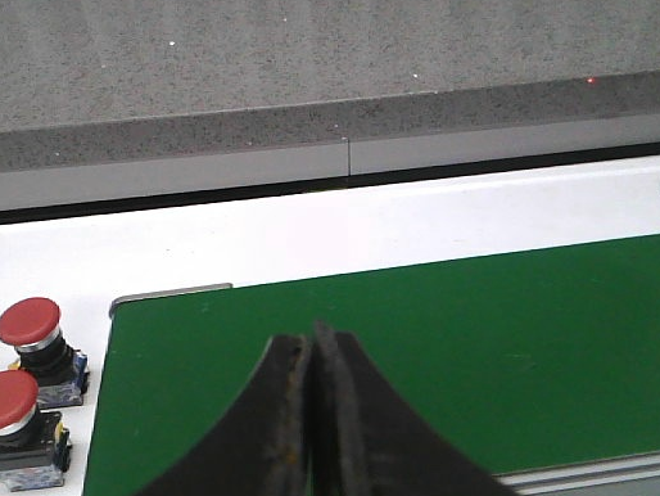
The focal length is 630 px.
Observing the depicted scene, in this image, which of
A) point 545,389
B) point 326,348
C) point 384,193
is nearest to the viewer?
point 326,348

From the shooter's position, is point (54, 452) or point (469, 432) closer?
point (469, 432)

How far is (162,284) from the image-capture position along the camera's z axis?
20.12 inches

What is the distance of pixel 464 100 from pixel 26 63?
0.42 meters

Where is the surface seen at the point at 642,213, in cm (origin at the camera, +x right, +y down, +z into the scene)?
(26.8, -3.0, 55.4)

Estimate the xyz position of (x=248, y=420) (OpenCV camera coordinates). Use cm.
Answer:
(-1.1, 2.3, 8.5)

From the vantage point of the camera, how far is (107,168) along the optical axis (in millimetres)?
558

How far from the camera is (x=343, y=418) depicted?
0.286ft

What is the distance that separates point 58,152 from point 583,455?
0.46 metres

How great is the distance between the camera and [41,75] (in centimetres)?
58.9

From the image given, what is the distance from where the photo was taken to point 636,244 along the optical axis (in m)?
0.42

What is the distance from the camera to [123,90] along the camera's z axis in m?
0.56

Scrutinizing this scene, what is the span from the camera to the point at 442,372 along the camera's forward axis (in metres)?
0.35

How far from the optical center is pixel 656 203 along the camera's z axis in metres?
0.56

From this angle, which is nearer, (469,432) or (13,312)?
(469,432)

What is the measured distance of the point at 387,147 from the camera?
1.901 ft

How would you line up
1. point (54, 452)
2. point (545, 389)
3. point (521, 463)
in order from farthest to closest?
point (54, 452)
point (545, 389)
point (521, 463)

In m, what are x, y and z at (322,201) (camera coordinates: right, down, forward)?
(-0.007, -0.044, 0.588)

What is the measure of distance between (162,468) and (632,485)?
23.5 centimetres

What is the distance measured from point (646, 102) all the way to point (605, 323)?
0.944ft

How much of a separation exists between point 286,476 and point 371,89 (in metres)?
0.50

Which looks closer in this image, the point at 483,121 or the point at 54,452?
the point at 54,452

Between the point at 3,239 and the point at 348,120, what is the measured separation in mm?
328
